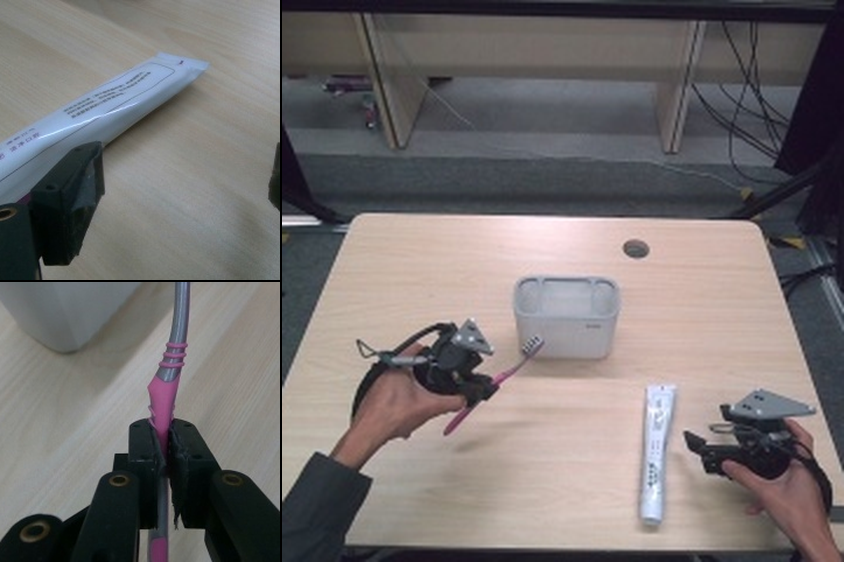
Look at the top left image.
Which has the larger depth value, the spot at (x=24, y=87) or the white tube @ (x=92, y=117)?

The spot at (x=24, y=87).

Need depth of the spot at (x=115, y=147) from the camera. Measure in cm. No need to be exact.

15 cm.

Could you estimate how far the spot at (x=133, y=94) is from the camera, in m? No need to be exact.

0.14 m.

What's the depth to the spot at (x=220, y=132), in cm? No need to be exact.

15 cm.

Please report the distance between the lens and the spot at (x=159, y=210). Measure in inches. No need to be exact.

5 in.

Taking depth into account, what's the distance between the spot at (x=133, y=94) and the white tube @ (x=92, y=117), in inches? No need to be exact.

1 in.

